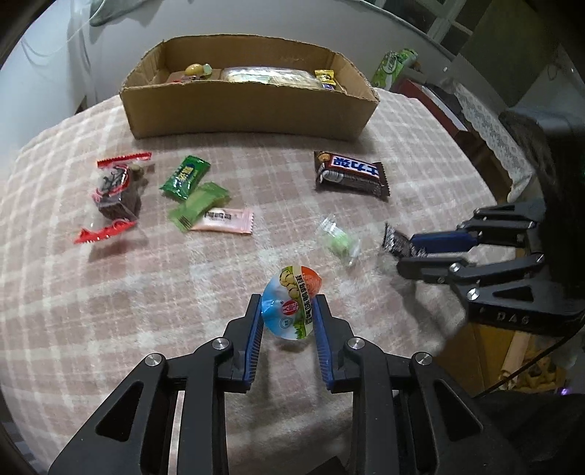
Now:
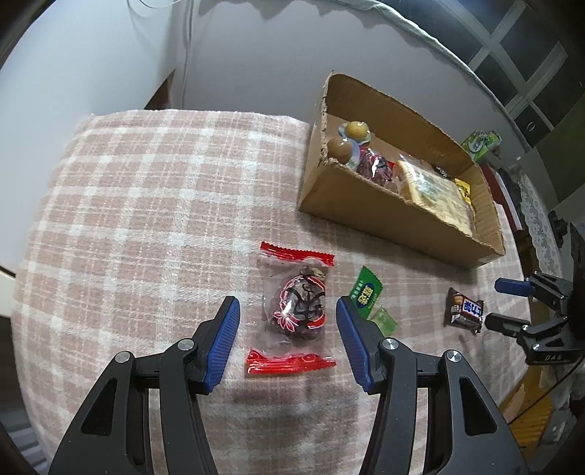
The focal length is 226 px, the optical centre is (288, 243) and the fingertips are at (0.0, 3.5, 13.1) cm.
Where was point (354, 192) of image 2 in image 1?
[158, 100]
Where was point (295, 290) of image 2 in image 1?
[106, 177]
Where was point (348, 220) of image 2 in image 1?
[170, 128]
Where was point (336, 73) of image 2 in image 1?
[167, 40]
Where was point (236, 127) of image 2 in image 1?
[103, 110]
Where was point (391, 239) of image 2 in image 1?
[222, 129]
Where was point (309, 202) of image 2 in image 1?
[134, 127]
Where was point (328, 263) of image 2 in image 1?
[145, 159]
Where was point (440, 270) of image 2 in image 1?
[299, 143]
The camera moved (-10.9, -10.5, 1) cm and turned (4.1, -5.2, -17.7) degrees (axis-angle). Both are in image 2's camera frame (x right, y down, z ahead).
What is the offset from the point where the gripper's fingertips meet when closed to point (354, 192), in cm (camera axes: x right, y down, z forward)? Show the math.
In image 1: (158, 100)
Lens distortion: too large to triangulate
Depth ≈ 14.2 cm
Right of the camera ≈ 4.3 cm
Down from the camera ≈ -3.4 cm
From the fingertips = (right, down, depth) − fingertips = (4.3, -3.4, 14.2) − (0.0, 3.5, 13.1) = (4.3, -6.9, 1.1) cm
Would the fingertips close on that exact spot? no
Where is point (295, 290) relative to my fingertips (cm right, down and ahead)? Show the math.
In image 1: (106, 177)
Lens distortion: too large to triangulate
Depth ≈ 13.0 cm
Right of the camera = (x − centre x) × depth / focal length = (295 − 288) × 13.0 / 226 = 0.4 cm
Down from the camera = (y − centre y) × depth / focal length = (290 − 243) × 13.0 / 226 = 2.7 cm
From the fingertips = (right, down, depth) − fingertips = (0.4, 2.7, 13.0) − (0.0, 3.5, 13.1) = (0.4, -0.8, -0.1) cm
Would the fingertips close on that exact spot? yes
